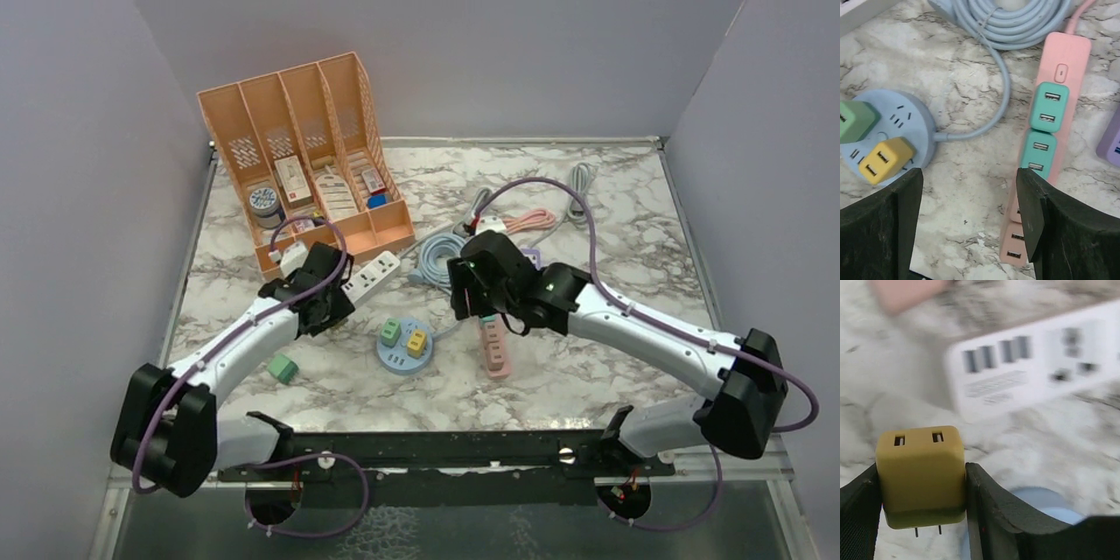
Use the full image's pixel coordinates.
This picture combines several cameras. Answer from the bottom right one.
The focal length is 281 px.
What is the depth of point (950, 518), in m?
0.14
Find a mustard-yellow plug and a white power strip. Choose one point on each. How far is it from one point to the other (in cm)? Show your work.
Mustard-yellow plug: pixel (920, 459), depth ≈ 12.2 cm
White power strip: pixel (1075, 346), depth ≈ 16.6 cm
Offset across the image ≈ 11.0 cm
Depth offset = 16.6 - 12.2 = 4.4 cm
Straight-line distance = √(offset across the image² + depth offset²) = √(11.0² + 4.4²) = 11.8 cm
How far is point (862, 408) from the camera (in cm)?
18.1
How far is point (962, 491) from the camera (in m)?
0.13
